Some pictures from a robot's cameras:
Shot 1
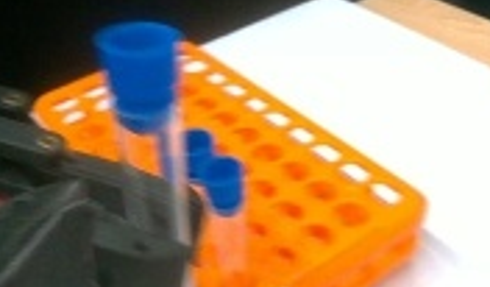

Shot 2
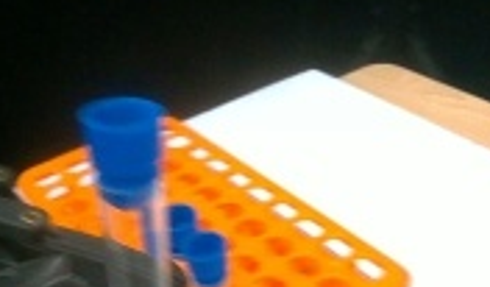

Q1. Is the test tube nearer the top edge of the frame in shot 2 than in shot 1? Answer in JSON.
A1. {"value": "no"}

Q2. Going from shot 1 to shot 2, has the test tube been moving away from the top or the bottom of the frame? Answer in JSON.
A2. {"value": "the top"}

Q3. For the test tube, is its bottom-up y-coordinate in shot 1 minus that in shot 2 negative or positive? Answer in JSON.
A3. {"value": "positive"}

